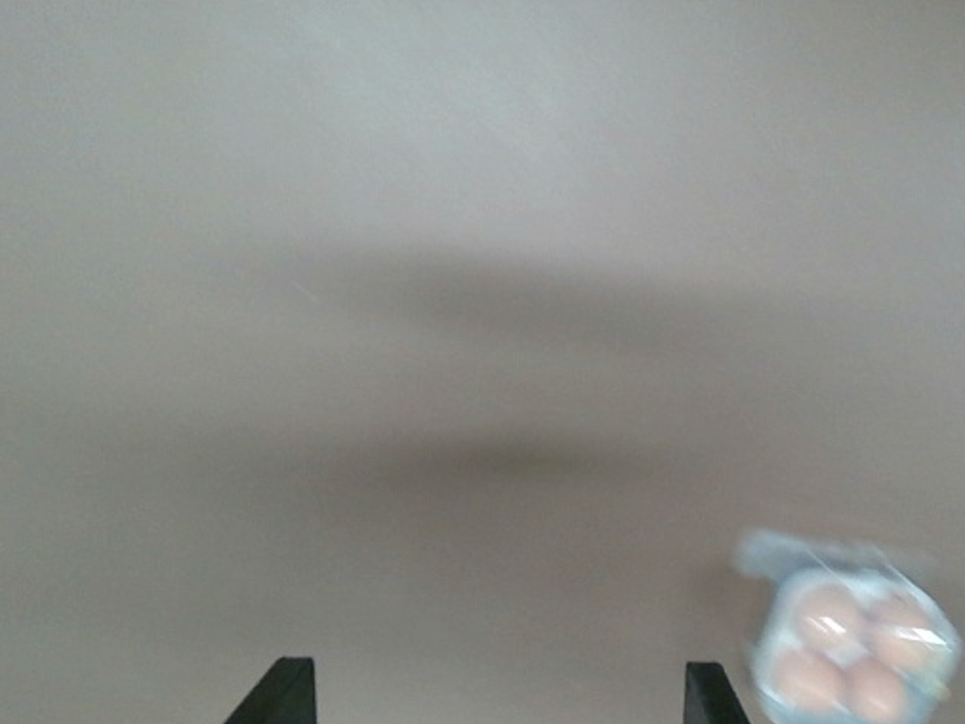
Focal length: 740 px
| required lateral move for the egg at pixel [805, 679] | Right. |
| tool tip to the egg at pixel [805, 679] along axis | 285 millimetres. |
